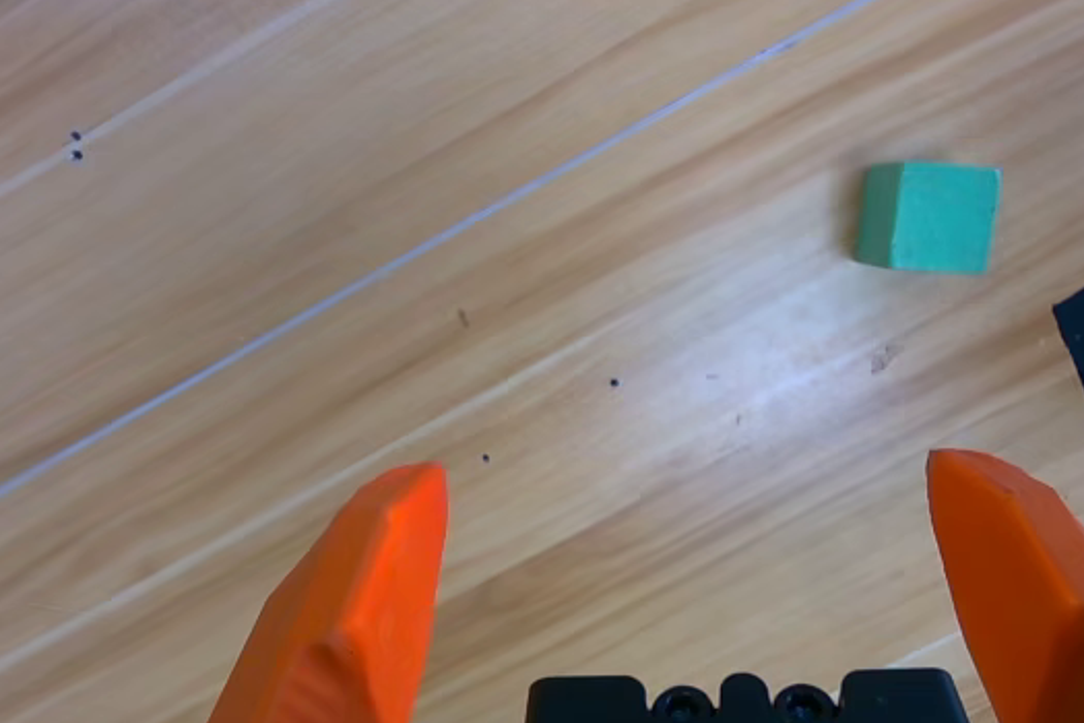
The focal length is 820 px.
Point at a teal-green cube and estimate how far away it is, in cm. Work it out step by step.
Position in the image: (932, 213)
Edges: (864, 209), (994, 224)
Size in the image = sqrt((994 - 864)**2 + (224 - 209)**2) = 131 px
True size ~ 5.0 cm
Depth = focal length * true size / size in the image = 820 * 5.0 / 131 = 31.3 cm
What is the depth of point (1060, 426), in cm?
37.8
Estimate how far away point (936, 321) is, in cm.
36.1
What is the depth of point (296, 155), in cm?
32.5
